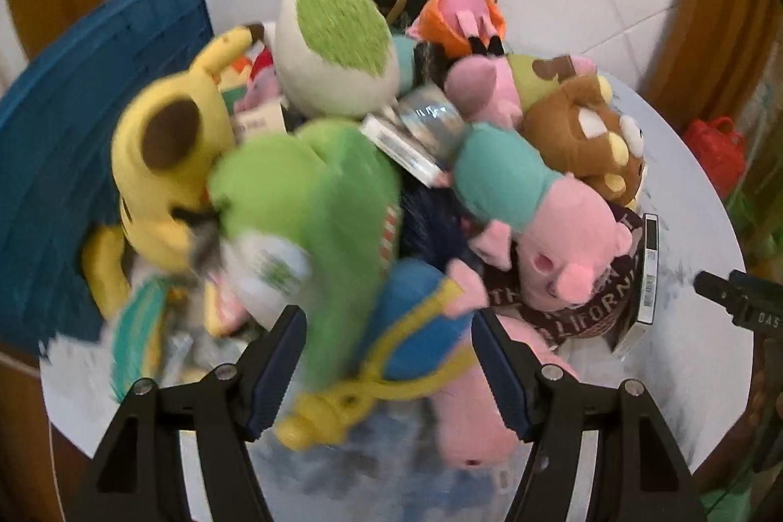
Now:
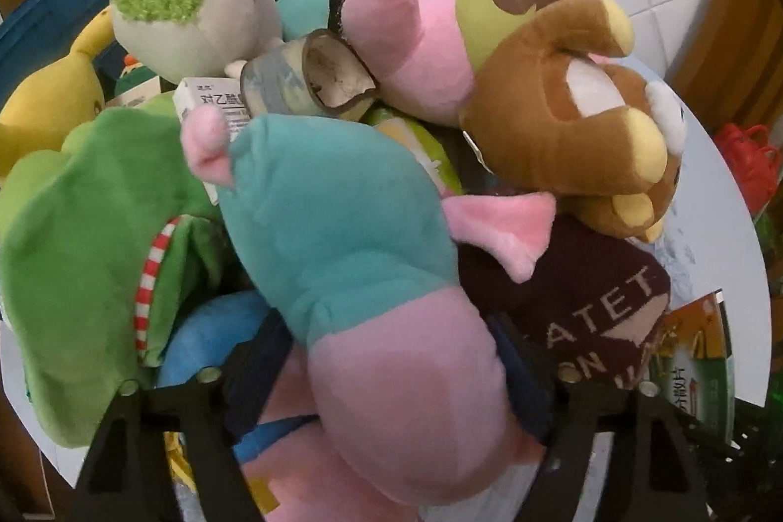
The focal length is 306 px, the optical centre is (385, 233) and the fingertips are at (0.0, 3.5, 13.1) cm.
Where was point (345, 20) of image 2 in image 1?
[456, 84]
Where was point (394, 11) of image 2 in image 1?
[489, 81]
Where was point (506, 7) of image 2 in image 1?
[541, 75]
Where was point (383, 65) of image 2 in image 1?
[470, 110]
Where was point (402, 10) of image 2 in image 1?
[491, 80]
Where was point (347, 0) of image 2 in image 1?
[456, 70]
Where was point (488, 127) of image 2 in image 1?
[546, 145]
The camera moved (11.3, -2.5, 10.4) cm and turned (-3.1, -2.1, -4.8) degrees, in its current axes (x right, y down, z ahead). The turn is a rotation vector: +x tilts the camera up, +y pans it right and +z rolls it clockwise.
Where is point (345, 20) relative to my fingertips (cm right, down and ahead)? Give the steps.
Same point in image 1: (456, 84)
Lens distortion: too large to triangulate
Depth by eye ≈ 14.8 cm
Right of the camera ≈ -2.4 cm
Down from the camera ≈ -12.6 cm
From the fingertips = (right, down, depth) - fingertips = (-2.4, -12.6, 14.8) - (0.0, 3.5, 13.1) = (-2.4, -16.1, 1.7) cm
If I closed now, would that point be between the fingertips? no
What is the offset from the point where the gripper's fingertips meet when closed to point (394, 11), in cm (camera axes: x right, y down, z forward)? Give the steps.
Same point in image 1: (489, 81)
Lens distortion: too large to triangulate
Depth by eye ≈ 13.8 cm
Right of the camera ≈ 0.5 cm
Down from the camera ≈ -12.4 cm
From the fingertips = (right, down, depth) - fingertips = (0.5, -12.4, 13.8) - (0.0, 3.5, 13.1) = (0.5, -15.9, 0.7) cm
If I closed now, would that point be between the fingertips? no
